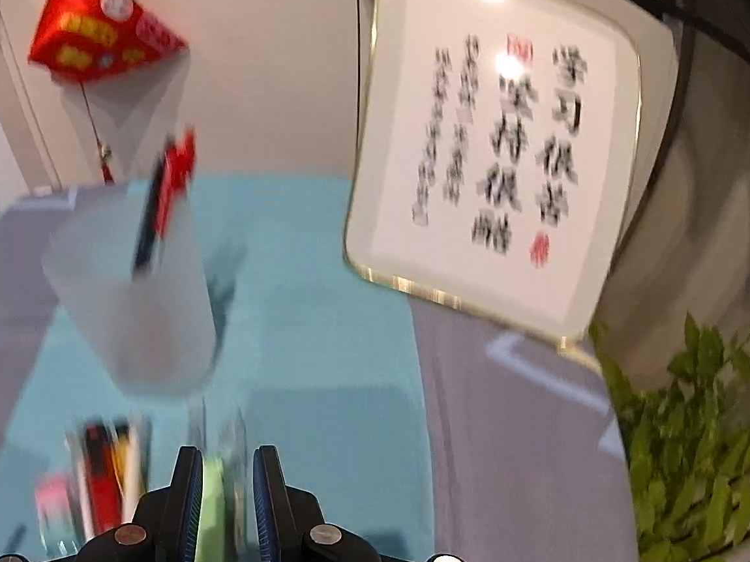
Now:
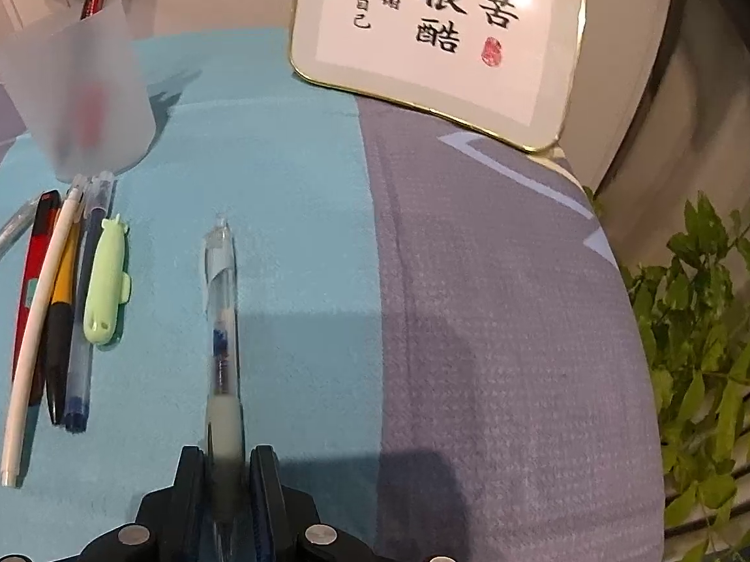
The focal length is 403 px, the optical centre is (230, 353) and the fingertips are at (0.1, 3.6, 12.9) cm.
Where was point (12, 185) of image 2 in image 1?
[65, 385]
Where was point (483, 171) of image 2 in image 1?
[522, 388]
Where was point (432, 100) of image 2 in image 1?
[478, 299]
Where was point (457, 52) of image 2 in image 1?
[508, 249]
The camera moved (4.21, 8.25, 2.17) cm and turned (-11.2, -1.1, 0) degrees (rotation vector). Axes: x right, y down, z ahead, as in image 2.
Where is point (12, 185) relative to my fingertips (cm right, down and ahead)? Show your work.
Same point in image 1: (65, 385)
Lens distortion: too large to triangulate
Depth ≈ 22.4 cm
Right of the camera ≈ -14.6 cm
Down from the camera ≈ -11.3 cm
Offset = (right, down, depth) − fingertips = (-14.6, -11.3, 22.4) − (0.1, 3.6, 12.9) = (-14.7, -14.9, 9.5) cm
Between the fingers? no
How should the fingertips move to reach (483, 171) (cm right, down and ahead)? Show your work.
Same point in image 1: (522, 388)
Lens distortion: too large to triangulate
Depth ≈ 17.7 cm
Right of the camera ≈ 14.3 cm
Down from the camera ≈ -10.3 cm
Offset = (right, down, depth) − fingertips = (14.3, -10.3, 17.7) − (0.1, 3.6, 12.9) = (14.2, -13.9, 4.8) cm
Between the fingers? no
